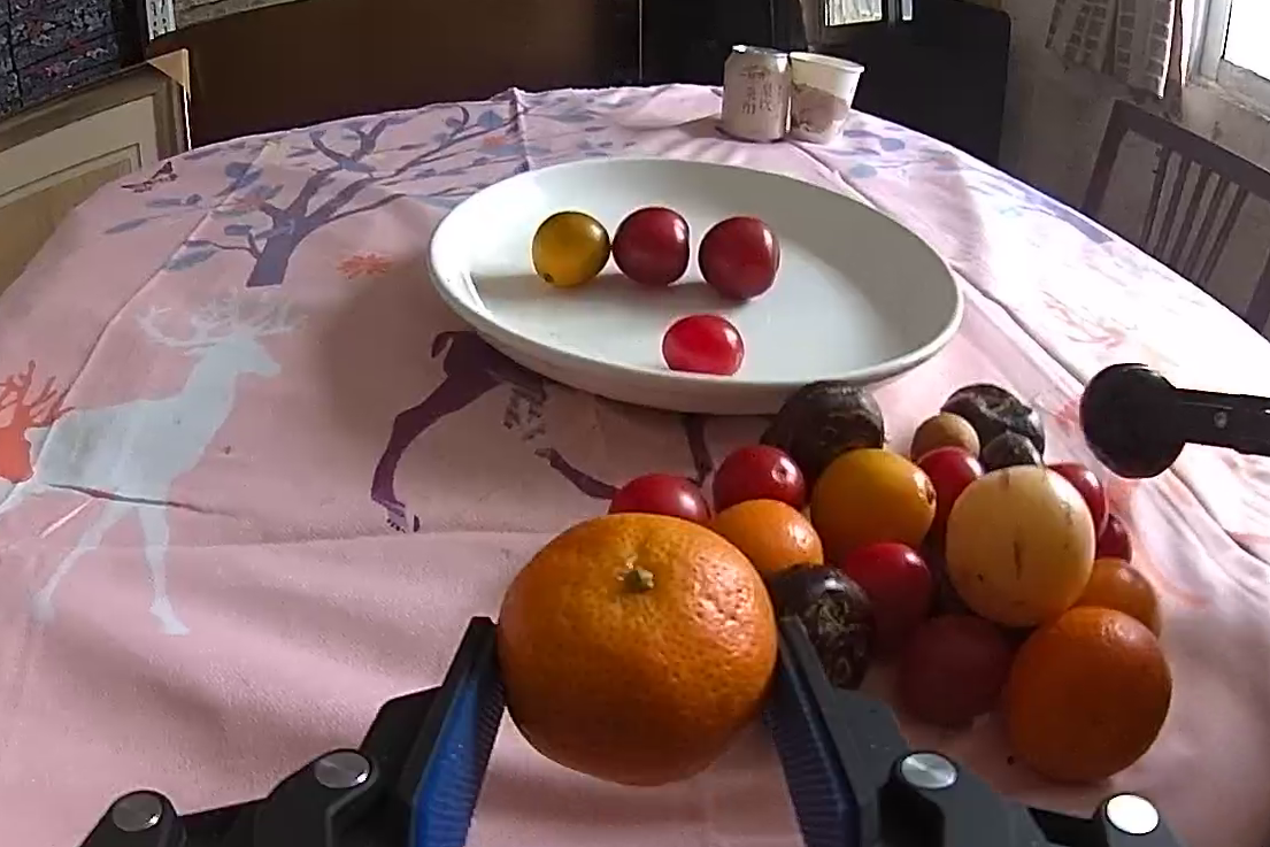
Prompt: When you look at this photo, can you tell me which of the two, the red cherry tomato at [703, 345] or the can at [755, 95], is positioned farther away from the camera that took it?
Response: Looks like the can.

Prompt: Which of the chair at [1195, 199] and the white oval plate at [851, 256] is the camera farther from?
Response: That would be the chair.

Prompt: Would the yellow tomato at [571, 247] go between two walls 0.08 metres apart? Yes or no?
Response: Yes.

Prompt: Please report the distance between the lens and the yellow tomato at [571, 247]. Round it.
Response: About 0.32 metres from the camera.

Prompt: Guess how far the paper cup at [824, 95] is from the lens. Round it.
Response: 0.60 metres, roughly.

